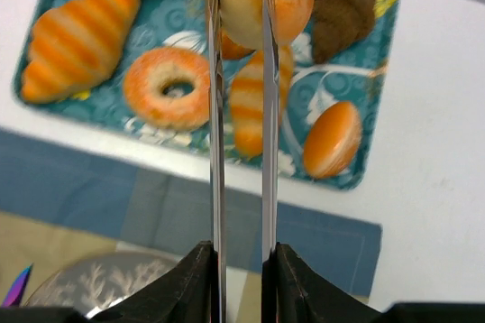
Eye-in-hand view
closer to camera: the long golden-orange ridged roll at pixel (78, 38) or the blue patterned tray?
long golden-orange ridged roll
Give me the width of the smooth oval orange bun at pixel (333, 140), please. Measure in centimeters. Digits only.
5.1
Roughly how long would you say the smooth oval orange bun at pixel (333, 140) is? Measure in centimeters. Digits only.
8.2
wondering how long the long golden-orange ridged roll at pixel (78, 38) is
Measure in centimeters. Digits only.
11.5
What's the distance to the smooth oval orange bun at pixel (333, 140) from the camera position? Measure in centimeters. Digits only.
34.5
